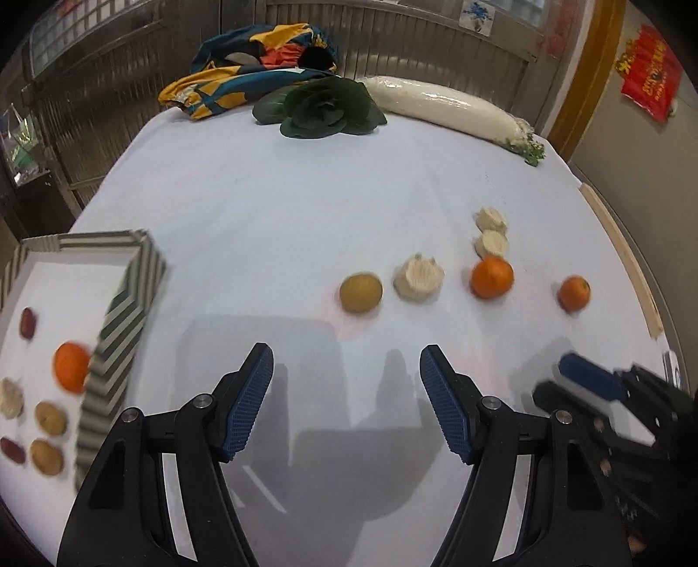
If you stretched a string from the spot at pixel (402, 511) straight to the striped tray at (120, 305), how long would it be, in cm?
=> 18.6 cm
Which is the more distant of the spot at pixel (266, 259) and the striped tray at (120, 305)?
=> The spot at pixel (266, 259)
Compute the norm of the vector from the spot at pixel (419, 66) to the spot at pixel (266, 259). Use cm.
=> 57.7 cm
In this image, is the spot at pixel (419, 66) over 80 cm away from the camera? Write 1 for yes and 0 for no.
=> 0
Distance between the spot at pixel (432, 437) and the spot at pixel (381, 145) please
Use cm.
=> 29.9 cm
